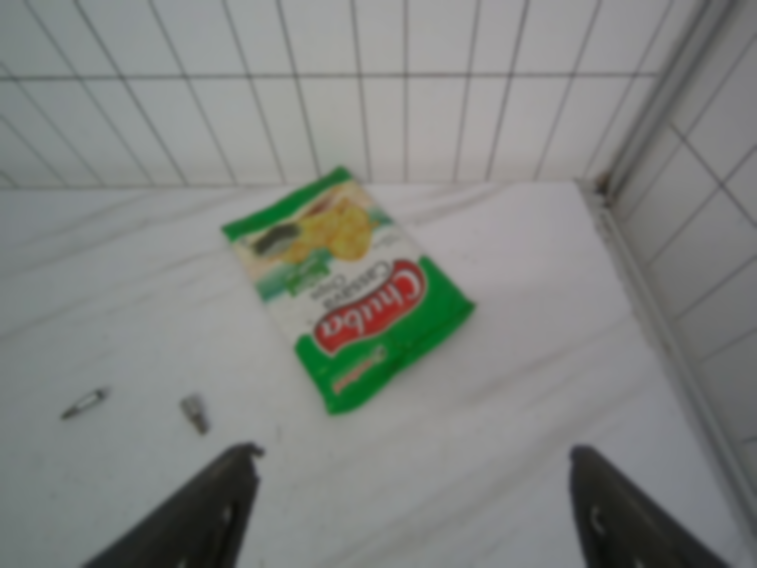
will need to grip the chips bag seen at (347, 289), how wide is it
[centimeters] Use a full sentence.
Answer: The true width of the chips bag seen at (347, 289) is 17.6 centimeters.
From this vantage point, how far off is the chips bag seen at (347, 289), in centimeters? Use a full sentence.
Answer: In camera coordinates, the chips bag seen at (347, 289) has a depth of 36.9 centimeters.
